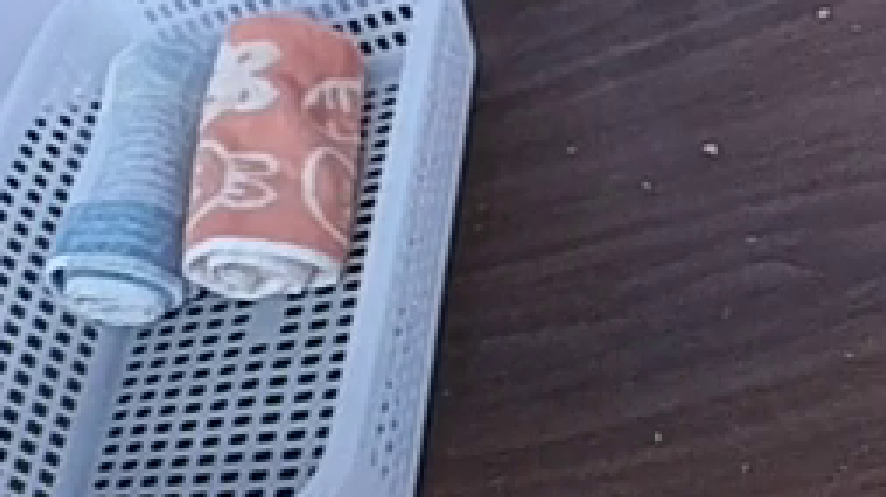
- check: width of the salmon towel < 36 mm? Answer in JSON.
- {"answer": false}
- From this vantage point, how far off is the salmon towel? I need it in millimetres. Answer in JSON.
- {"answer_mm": 551}
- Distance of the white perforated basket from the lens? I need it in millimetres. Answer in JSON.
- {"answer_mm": 510}
